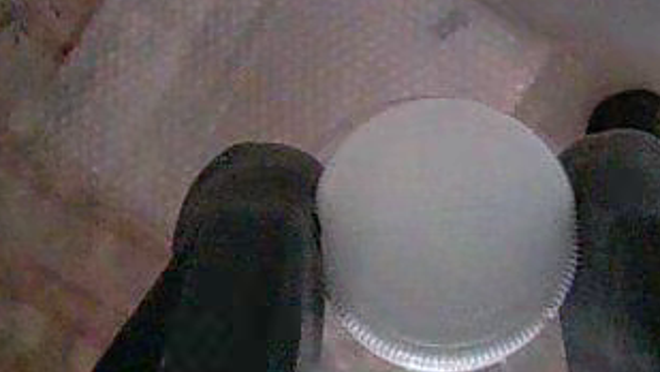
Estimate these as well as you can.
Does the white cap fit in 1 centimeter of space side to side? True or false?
False
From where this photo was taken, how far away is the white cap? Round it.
Around 9 centimeters.
